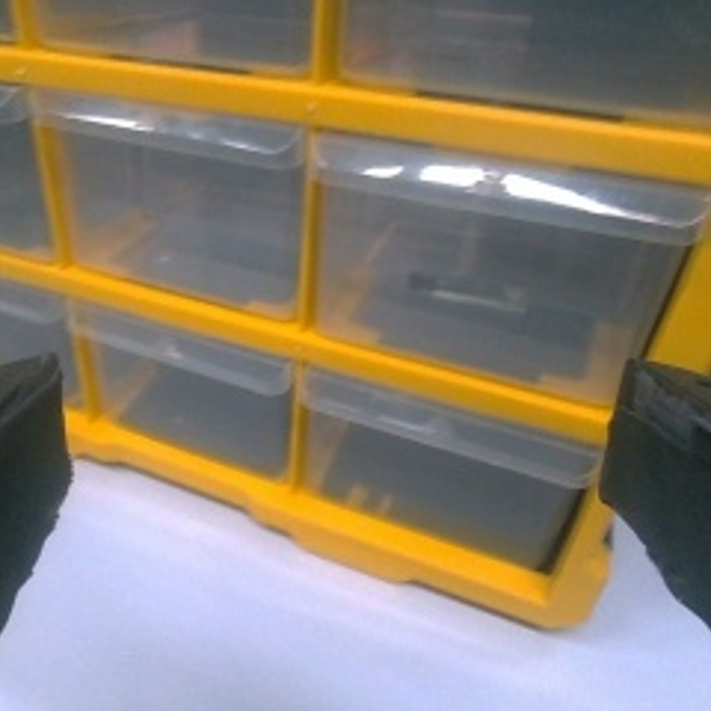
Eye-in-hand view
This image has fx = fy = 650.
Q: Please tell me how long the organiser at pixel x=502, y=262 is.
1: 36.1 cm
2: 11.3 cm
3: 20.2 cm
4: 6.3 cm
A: 2
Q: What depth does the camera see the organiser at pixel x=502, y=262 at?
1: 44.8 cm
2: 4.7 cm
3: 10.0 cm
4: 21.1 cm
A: 4
